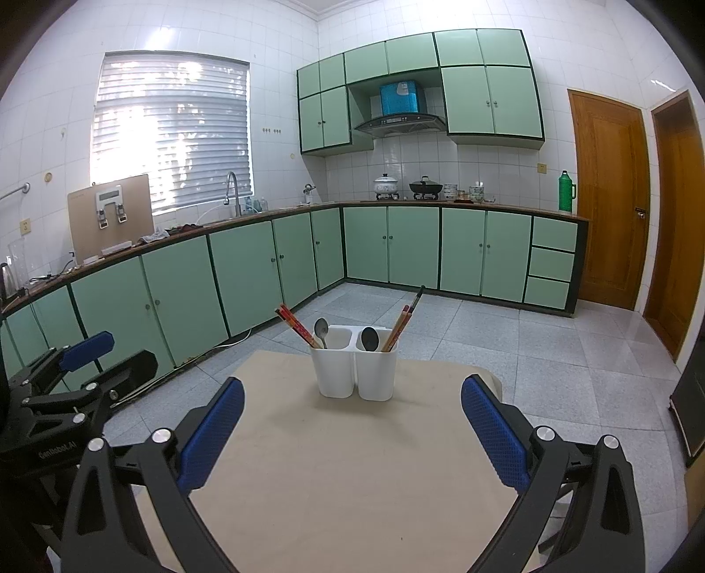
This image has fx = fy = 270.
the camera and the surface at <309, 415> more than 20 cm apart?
Yes
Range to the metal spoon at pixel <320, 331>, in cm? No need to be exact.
About 49 cm.
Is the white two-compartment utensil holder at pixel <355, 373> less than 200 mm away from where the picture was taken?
No
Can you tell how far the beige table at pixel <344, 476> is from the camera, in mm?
329 mm or so.
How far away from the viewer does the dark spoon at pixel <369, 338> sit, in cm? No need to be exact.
Somewhere near 47 cm.
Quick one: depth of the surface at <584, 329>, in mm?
The surface at <584, 329> sits about 1458 mm away.
